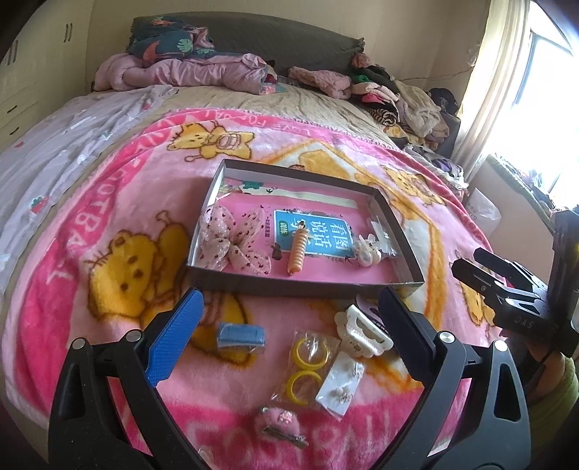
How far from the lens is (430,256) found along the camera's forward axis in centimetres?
36.4

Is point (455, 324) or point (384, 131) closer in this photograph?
point (455, 324)

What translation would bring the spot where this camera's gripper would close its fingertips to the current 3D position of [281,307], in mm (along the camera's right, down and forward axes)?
(-8, 51, 108)

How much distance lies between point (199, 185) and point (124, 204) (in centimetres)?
13.2

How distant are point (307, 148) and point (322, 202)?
0.237m

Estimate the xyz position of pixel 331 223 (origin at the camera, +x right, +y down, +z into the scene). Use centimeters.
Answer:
(6.9, -1.2, 35.9)

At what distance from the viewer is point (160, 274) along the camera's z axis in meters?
0.221

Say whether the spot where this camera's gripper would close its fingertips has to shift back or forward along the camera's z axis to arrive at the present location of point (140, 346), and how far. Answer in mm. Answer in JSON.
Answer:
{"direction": "back", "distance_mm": 70}

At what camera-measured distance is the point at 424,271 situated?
332 millimetres

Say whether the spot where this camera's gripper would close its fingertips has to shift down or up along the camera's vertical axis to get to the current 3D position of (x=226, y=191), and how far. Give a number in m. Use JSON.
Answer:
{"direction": "up", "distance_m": 0.101}

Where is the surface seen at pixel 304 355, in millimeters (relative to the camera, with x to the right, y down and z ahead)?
(15, 124, 195)

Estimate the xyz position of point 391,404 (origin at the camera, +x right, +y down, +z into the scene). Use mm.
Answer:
(118, 201, 179)

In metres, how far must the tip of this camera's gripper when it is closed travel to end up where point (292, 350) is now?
0.108

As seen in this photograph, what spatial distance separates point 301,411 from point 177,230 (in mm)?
262

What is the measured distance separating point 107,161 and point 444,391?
1.828 feet

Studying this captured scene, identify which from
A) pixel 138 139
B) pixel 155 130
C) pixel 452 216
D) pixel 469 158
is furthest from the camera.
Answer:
pixel 469 158

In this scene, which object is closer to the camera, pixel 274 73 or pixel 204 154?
pixel 204 154

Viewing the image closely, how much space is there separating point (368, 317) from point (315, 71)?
5.745 ft

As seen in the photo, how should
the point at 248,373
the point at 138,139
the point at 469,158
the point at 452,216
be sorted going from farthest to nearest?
1. the point at 469,158
2. the point at 452,216
3. the point at 138,139
4. the point at 248,373

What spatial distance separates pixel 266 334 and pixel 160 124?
1.801 ft

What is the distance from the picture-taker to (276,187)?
0.394 meters

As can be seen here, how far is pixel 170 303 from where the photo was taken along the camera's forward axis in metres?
0.202

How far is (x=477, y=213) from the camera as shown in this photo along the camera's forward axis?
122.6 centimetres

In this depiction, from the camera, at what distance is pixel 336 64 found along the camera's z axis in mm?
1542

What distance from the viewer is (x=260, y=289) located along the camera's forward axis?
231 mm

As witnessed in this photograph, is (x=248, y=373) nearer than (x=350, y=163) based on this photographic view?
Yes

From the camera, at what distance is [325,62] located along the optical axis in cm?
152.6
